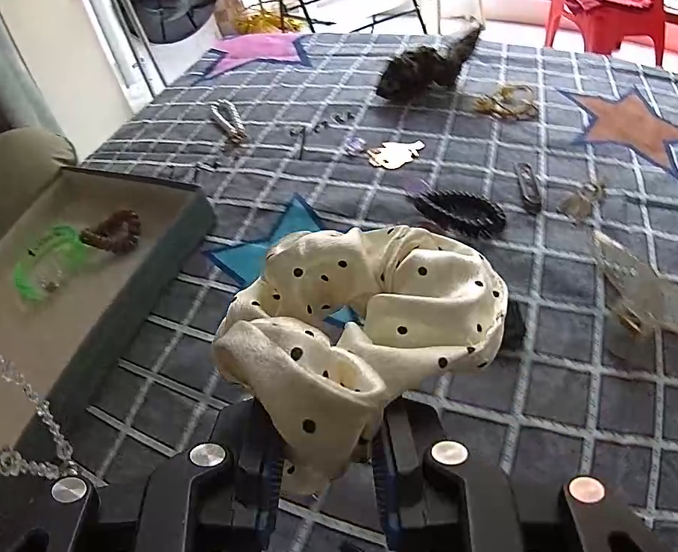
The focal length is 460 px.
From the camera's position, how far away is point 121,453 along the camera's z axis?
0.792ft

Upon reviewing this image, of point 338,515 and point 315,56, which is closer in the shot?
point 338,515

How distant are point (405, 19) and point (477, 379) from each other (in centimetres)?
161.8

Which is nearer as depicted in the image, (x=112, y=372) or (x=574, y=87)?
(x=112, y=372)

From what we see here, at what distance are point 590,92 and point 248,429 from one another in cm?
47.3

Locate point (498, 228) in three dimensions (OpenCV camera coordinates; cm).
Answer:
(10.9, -3.2, 29.8)

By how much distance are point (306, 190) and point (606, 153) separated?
25.8 cm

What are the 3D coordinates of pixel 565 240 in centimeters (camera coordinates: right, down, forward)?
(15.5, -2.2, 28.7)

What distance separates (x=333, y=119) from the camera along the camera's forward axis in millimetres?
424

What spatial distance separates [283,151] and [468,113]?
0.577ft

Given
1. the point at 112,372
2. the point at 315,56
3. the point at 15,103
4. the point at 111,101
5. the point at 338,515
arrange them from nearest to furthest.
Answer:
1. the point at 338,515
2. the point at 112,372
3. the point at 315,56
4. the point at 15,103
5. the point at 111,101

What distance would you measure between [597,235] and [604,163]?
0.10 meters

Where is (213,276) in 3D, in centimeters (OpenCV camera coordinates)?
(-8.9, 0.1, 32.0)

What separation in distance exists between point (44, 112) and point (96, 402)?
965 millimetres

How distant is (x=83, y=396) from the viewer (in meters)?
0.26

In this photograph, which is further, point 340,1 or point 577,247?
point 340,1

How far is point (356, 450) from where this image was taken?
8.6 cm

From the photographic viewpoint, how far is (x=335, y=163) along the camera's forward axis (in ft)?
1.24

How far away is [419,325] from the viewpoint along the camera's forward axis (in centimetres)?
10.8

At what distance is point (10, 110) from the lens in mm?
821

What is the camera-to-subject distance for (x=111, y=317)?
271mm

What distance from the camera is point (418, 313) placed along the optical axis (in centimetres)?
10.9

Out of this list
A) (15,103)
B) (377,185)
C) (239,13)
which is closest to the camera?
(377,185)
